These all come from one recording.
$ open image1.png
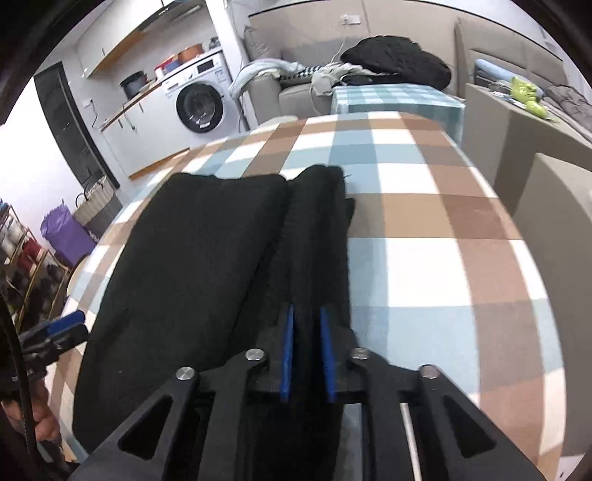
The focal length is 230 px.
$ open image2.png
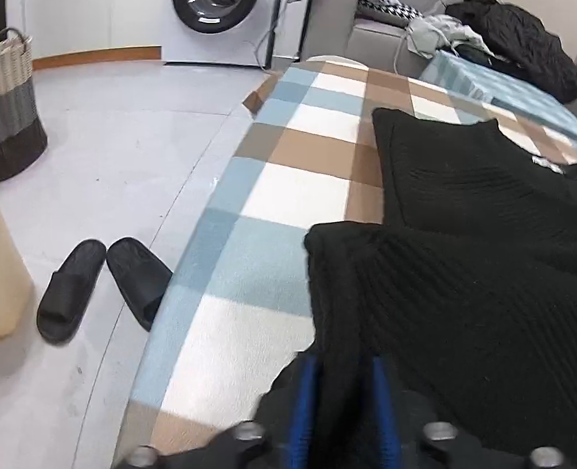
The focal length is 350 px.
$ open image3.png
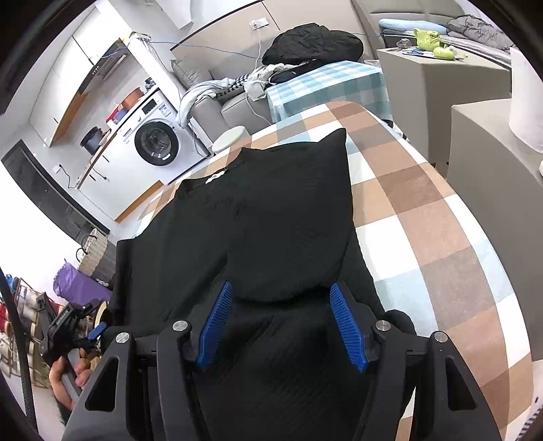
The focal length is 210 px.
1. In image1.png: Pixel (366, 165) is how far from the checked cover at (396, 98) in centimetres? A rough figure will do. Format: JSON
{"estimate_cm": 89}
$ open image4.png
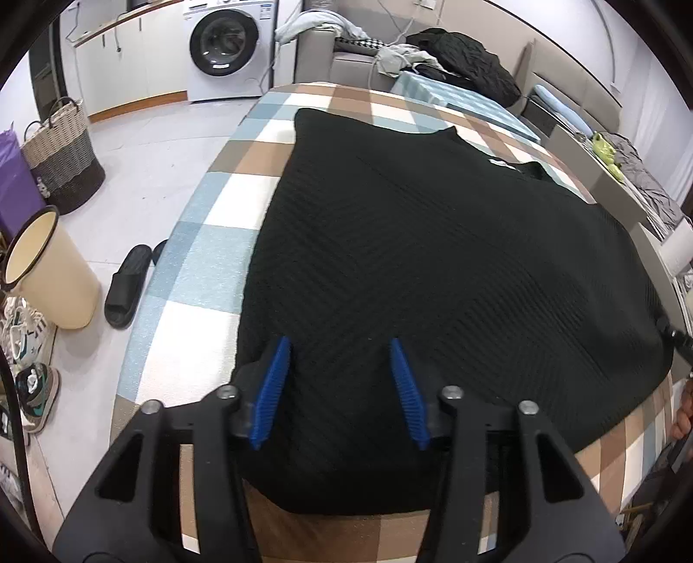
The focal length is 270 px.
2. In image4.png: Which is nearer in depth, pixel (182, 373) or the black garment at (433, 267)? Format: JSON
{"estimate": "pixel (182, 373)"}
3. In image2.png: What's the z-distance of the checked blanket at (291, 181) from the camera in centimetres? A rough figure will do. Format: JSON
{"estimate_cm": 30}
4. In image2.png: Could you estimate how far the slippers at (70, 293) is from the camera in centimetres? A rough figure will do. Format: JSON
{"estimate_cm": 77}
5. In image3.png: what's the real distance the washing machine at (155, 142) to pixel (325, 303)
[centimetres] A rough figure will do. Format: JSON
{"estimate_cm": 237}
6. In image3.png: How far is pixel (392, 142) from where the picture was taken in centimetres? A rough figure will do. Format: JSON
{"estimate_cm": 27}
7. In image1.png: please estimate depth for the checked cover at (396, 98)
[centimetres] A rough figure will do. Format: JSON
{"estimate_cm": 81}
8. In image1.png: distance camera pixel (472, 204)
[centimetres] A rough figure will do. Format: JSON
{"estimate_cm": 19}
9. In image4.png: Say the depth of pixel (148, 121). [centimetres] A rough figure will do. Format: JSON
{"estimate_cm": 140}
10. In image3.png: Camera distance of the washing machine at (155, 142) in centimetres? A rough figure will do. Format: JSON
{"estimate_cm": 179}
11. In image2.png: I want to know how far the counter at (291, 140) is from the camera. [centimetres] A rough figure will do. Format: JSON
{"estimate_cm": 35}
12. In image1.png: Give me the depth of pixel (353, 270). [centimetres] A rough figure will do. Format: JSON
{"estimate_cm": 17}
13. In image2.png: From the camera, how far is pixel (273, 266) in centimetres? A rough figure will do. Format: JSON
{"estimate_cm": 23}
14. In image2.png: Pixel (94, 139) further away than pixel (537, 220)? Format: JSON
{"estimate": true}
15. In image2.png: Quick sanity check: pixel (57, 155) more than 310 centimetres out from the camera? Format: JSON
{"estimate": false}
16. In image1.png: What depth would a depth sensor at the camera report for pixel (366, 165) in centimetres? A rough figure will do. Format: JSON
{"estimate_cm": 26}
